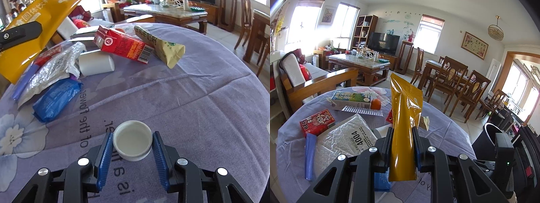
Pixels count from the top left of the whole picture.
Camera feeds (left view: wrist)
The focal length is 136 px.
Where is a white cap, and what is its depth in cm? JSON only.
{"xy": [132, 143], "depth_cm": 11.0}
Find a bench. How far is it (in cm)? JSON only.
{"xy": [207, 97], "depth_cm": 13.8}
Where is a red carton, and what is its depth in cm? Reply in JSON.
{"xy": [123, 44], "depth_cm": 16.2}
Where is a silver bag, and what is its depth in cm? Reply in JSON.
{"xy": [53, 71], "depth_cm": 18.7}
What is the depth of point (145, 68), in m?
0.19
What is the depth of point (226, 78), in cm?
15.2
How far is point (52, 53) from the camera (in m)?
0.24
